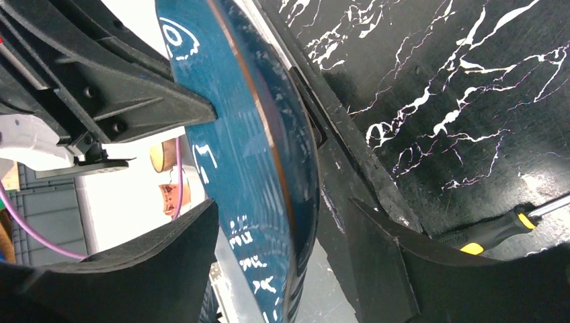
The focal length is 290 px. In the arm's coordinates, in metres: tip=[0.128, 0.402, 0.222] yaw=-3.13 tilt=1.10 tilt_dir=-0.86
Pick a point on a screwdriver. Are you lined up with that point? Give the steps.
Screwdriver: pixel (474, 239)
Going straight down, the gripper lands at: (281, 201)
Error right in the image ≈ 0.031 m
Error up in the image ≈ -0.056 m
Image right, in the arm's axes = (cos(yaw), sin(yaw)) = (cos(-3.13), sin(-3.13)) = (-1.000, -0.012)
Image up, in the arm's axes = (-sin(yaw), cos(yaw)) = (0.012, -1.000)
Move = error right × image right + error up × image up = 0.031 × (-1.000, -0.012) + (-0.056) × (0.012, -1.000) = (-0.032, 0.056) m
Target = tip + move = (0.128, 0.402) + (-0.032, 0.056) = (0.096, 0.458) m
Distance to move = √((-0.032)² + 0.056²) = 0.064 m
Lined up (within 0.02 m)? 0.064 ≥ 0.02, so no
